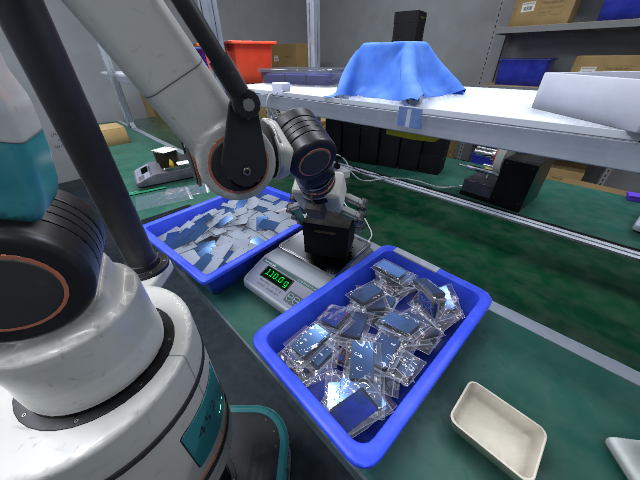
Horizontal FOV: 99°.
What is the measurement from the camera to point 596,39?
2256 millimetres

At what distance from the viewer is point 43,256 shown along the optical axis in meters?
0.238

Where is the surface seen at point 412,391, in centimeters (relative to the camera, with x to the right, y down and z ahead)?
(12.2, 19.9, 35.6)

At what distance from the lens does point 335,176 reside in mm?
458

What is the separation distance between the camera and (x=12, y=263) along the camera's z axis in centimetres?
22.8

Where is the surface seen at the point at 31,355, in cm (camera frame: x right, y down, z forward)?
(-28.4, 11.4, 26.6)

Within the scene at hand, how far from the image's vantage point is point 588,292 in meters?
0.607

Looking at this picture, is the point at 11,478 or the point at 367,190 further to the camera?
the point at 367,190

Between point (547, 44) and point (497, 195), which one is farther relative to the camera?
point (547, 44)

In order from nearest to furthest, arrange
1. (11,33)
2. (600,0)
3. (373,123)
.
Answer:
1. (11,33)
2. (373,123)
3. (600,0)

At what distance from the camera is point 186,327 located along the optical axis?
420 millimetres

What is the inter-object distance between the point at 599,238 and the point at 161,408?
1107mm

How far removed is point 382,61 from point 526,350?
0.659 metres

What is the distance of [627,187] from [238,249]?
3548mm

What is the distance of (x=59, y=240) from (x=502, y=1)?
10.782 feet

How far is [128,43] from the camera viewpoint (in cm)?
22.1

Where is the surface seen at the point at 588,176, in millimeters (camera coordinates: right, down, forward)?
(2606, -616, 2626)

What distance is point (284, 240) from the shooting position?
708mm

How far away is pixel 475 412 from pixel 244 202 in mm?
739

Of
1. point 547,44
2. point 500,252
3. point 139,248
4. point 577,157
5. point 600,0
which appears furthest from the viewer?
point 547,44

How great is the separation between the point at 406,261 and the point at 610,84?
399 millimetres

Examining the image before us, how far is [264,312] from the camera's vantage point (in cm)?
56.4

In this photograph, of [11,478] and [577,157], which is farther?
[577,157]
